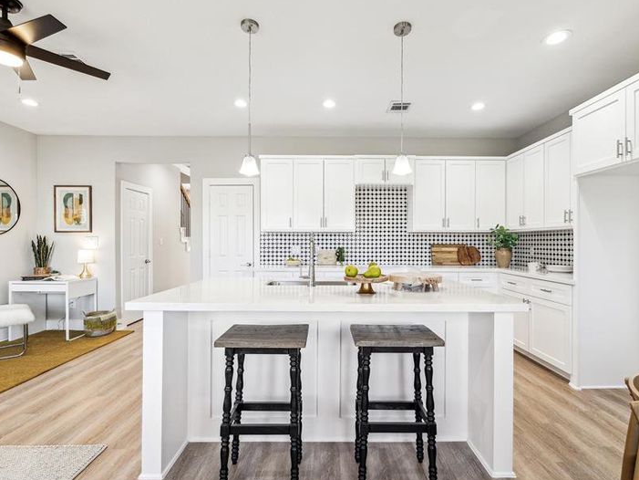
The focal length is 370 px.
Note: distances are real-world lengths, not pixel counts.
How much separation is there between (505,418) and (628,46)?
2839 mm

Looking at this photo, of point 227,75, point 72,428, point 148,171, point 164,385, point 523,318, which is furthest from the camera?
point 148,171

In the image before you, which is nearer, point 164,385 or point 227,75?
point 164,385

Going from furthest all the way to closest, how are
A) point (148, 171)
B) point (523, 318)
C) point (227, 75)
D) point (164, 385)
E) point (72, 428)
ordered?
1. point (148, 171)
2. point (523, 318)
3. point (227, 75)
4. point (72, 428)
5. point (164, 385)

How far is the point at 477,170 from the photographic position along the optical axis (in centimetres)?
469

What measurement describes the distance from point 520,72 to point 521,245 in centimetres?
243

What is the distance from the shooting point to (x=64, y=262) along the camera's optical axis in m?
5.35

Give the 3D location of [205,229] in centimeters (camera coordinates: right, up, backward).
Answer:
(-158, 15, -521)

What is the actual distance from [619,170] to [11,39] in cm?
434

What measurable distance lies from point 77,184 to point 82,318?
1.87 metres

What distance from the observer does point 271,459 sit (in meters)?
2.17

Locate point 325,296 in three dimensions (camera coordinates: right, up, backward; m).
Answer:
(0.04, -0.33, -2.16)

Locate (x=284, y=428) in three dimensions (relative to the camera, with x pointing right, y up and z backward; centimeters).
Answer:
(-17, -95, -185)

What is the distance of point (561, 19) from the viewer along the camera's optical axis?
7.66 feet

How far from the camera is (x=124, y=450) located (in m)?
2.30

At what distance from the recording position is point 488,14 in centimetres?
231

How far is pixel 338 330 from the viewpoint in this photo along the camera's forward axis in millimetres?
2292

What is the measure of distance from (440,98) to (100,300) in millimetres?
5169

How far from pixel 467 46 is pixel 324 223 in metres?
2.63

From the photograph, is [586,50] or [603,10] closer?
[603,10]

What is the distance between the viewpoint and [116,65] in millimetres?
3159

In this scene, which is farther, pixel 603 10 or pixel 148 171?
pixel 148 171

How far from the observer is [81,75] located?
3360 millimetres
